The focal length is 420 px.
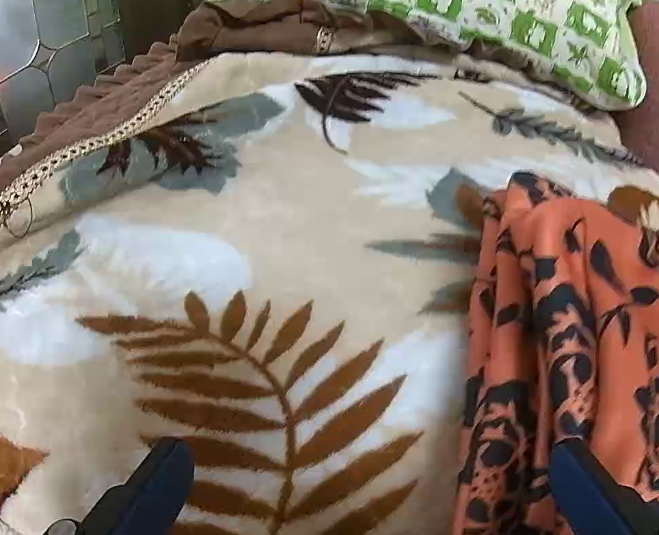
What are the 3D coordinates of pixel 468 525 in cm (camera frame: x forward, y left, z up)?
(9.8, -3.9, -7.3)

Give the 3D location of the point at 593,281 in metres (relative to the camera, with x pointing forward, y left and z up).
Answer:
(0.140, -0.102, -0.003)

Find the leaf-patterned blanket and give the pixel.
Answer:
[234, 275]

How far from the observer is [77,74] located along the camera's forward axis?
0.64 meters

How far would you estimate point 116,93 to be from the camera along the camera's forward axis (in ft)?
1.07

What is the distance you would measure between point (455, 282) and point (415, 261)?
0.078 ft

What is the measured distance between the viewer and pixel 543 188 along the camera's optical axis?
0.19m

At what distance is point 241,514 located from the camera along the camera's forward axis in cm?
12.2

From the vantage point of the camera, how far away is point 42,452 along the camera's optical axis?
0.420 feet

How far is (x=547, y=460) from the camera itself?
109mm

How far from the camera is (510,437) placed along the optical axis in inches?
4.64

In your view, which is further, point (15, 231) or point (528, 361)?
point (15, 231)

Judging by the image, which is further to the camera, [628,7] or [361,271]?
[628,7]

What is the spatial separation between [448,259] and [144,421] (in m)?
0.17

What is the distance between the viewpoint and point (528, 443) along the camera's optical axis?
0.12 meters

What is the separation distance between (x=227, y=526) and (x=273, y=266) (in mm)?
124

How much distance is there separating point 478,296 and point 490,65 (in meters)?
0.28

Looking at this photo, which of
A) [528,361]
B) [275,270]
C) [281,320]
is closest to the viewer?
[528,361]
